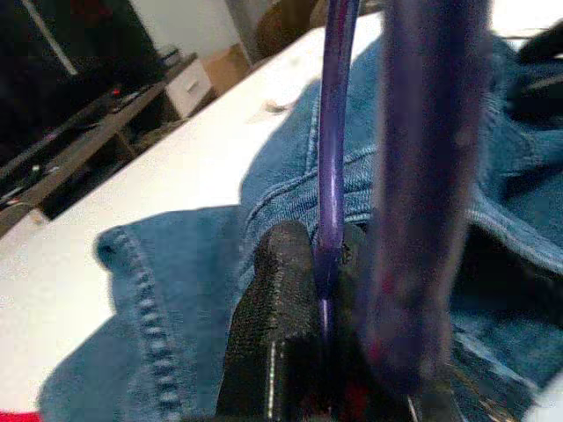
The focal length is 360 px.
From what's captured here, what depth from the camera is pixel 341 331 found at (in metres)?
0.066

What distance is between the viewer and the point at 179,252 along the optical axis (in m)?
0.199

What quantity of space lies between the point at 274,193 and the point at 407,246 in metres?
0.090

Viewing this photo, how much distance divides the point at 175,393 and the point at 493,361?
144mm

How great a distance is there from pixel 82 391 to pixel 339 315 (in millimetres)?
217

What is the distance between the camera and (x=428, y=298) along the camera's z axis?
0.062 meters

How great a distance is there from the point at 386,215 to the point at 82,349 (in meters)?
0.258

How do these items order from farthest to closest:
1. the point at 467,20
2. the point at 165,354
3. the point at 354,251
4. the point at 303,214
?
the point at 165,354, the point at 303,214, the point at 354,251, the point at 467,20

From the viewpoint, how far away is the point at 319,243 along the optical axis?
7.7 cm

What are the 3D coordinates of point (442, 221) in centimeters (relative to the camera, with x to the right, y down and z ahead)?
(2.7, 0.1, 6.0)

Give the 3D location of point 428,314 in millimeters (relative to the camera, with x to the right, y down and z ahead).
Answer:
(26, 18, 62)

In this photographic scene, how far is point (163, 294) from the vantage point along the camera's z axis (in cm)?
18.8

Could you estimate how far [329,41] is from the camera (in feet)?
0.241

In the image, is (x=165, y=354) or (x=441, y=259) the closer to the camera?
(x=441, y=259)

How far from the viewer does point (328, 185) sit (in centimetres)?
7.7

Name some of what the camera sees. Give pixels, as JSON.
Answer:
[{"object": "purple hanger", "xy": [333, 132]}]

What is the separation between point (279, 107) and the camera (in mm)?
549

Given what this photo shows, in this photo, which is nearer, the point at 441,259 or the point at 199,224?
the point at 441,259
